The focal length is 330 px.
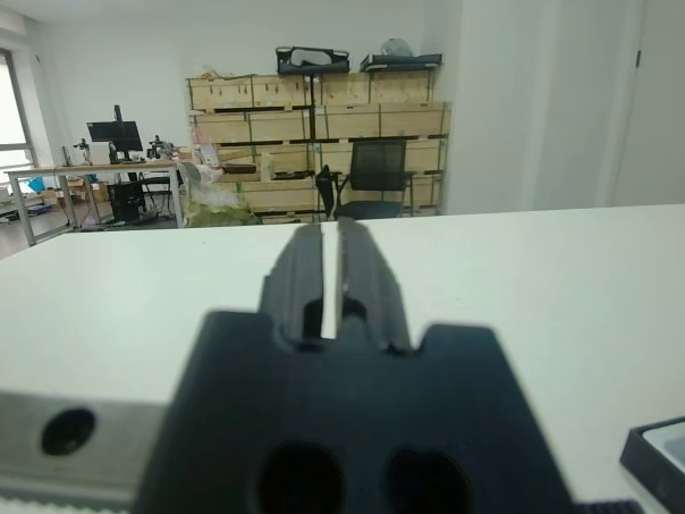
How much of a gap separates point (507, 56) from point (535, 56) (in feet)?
0.61

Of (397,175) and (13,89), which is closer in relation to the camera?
(397,175)

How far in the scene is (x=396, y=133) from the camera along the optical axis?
253.9 cm

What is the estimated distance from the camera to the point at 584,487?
6.14 inches

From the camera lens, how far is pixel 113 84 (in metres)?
4.35

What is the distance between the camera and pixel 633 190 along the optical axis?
2.30m

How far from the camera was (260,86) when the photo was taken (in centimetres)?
257.5

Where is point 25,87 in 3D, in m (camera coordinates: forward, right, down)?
(4.333, -4.401, -2.353)

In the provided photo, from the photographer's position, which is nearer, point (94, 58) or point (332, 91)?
point (332, 91)

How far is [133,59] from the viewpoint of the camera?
4270mm

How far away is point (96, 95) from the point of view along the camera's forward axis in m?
4.39

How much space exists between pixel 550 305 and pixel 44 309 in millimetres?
519

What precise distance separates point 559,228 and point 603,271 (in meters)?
0.21

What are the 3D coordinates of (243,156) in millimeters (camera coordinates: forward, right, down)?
(2756, -829, -844)

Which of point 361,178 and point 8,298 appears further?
point 361,178

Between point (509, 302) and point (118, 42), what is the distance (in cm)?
571.9

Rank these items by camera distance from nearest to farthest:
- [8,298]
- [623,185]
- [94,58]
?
1. [8,298]
2. [623,185]
3. [94,58]

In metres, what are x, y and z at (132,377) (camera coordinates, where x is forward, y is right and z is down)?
(0.235, -0.152, 0.087)

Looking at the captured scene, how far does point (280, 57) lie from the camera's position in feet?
7.87

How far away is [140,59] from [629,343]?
18.444 ft

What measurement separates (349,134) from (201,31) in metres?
1.70

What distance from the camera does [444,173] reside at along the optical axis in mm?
2655

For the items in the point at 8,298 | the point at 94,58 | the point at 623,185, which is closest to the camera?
the point at 8,298
